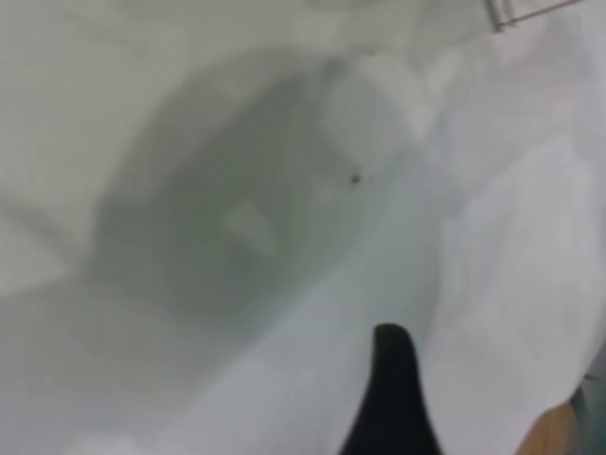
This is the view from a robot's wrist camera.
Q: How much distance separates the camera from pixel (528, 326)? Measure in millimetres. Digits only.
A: 416
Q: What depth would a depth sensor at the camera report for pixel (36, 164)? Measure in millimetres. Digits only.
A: 206
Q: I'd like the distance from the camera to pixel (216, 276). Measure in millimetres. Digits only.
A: 252
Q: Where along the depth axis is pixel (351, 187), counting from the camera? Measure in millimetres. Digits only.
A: 303
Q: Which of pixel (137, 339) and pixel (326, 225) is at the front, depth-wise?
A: pixel (137, 339)
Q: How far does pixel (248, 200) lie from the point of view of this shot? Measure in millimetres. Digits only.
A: 262
